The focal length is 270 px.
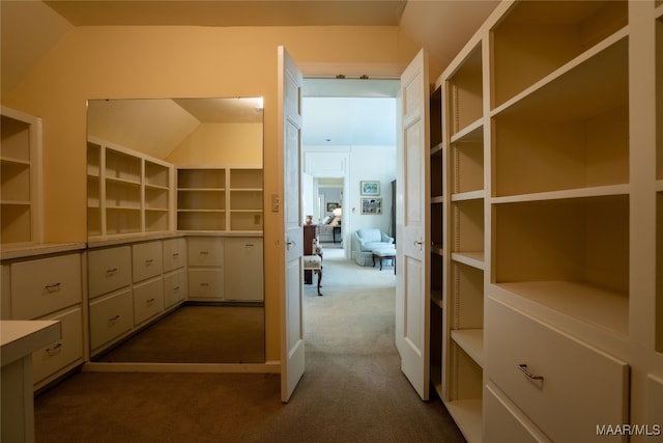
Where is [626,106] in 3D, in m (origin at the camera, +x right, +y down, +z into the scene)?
(1.12, -0.44, 1.03)

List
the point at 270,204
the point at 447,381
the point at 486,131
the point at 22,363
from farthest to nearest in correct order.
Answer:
the point at 270,204 > the point at 447,381 > the point at 486,131 > the point at 22,363

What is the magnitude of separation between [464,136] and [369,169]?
550 cm

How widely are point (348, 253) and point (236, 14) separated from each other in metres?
5.76

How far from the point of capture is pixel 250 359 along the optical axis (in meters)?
2.04

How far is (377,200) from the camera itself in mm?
6855

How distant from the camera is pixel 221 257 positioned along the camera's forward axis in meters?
2.24

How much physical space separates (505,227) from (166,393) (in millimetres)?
2196

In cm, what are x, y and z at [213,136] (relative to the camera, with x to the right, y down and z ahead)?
(-92, -66, 213)

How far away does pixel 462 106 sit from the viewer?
1.55 metres

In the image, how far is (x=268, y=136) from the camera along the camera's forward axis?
202 cm

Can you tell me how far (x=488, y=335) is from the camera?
1.13 m

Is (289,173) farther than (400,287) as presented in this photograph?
No

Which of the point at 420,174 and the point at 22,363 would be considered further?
the point at 420,174

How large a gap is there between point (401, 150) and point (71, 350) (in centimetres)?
278

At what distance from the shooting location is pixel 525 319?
92 centimetres

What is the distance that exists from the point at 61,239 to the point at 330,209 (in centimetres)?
1113

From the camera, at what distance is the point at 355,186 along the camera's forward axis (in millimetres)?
6797

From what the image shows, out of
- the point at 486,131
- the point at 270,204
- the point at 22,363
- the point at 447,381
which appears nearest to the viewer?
the point at 22,363

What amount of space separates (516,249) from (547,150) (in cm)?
45

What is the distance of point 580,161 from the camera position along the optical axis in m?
1.17

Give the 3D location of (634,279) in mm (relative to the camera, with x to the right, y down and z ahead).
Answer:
(670, 128, 604)

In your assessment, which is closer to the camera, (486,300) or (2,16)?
(486,300)
